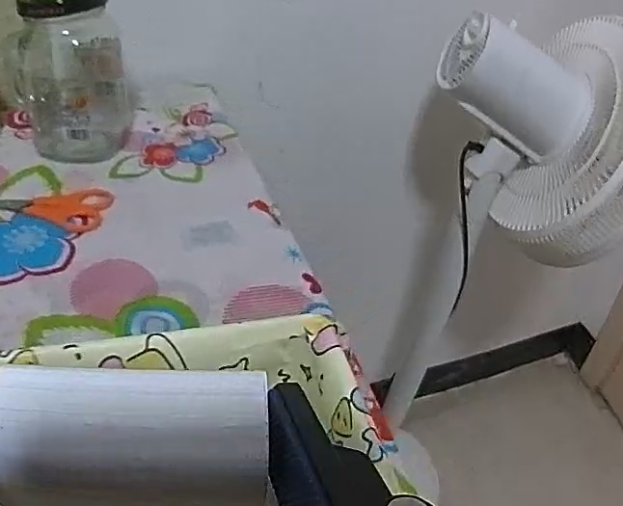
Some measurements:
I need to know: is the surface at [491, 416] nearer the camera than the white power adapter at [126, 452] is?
No
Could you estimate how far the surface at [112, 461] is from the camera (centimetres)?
About 9.9 centimetres from the camera.
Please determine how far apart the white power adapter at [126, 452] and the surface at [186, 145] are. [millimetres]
approx 417 millimetres
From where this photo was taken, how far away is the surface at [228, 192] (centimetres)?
The surface at [228, 192] sits about 43.8 centimetres away.
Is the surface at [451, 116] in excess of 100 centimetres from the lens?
No
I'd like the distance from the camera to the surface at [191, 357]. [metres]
It's about 0.194 metres away.
